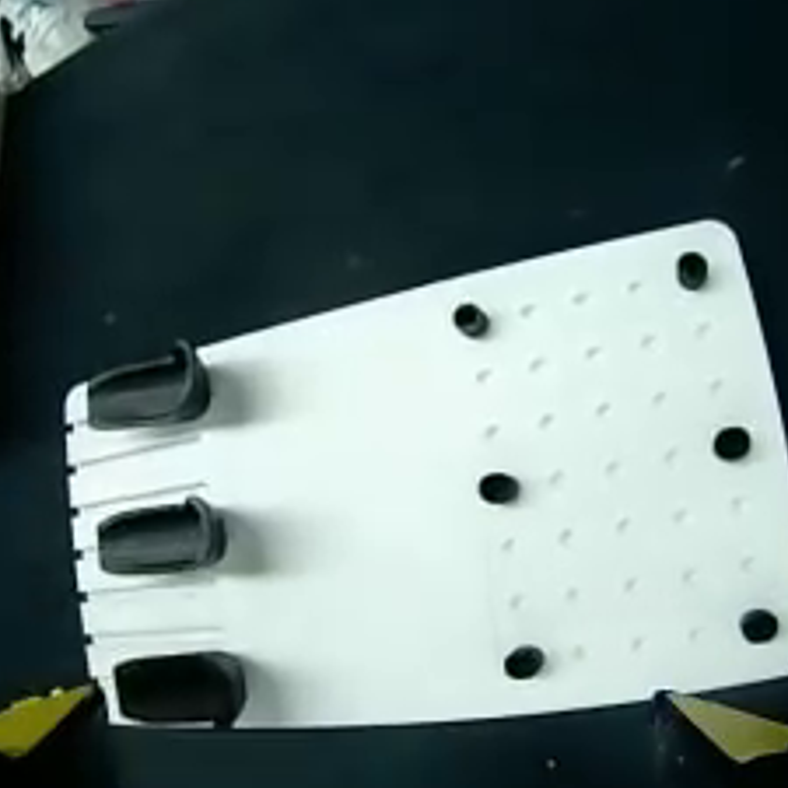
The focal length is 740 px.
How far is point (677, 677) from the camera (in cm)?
22.4
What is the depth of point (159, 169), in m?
0.345
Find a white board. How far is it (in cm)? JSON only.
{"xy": [436, 478], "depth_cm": 26.4}
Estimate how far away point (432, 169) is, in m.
0.289
